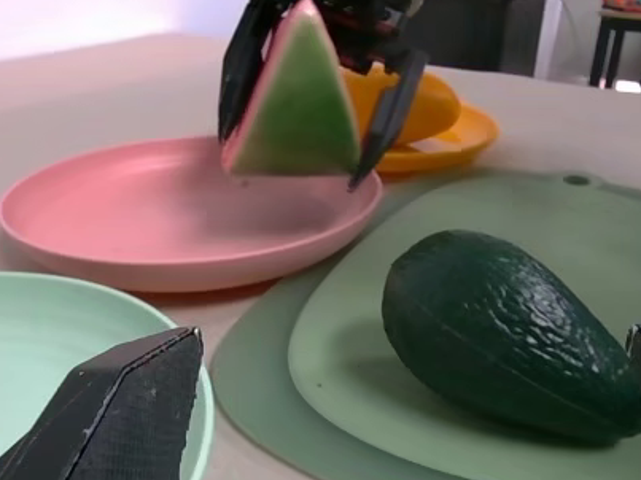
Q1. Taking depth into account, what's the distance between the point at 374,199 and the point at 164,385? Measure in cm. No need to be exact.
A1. 24 centimeters.

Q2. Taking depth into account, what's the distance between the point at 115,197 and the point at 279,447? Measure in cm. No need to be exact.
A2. 22 centimeters.

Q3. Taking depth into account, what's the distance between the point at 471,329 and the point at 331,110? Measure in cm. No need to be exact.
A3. 15 centimeters.

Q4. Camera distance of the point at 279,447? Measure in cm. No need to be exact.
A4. 19 centimeters.

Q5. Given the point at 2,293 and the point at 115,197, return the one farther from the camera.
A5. The point at 115,197.

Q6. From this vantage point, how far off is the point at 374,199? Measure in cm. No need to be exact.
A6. 32 centimeters.

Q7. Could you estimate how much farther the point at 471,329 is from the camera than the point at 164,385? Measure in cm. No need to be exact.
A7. 10 centimeters.

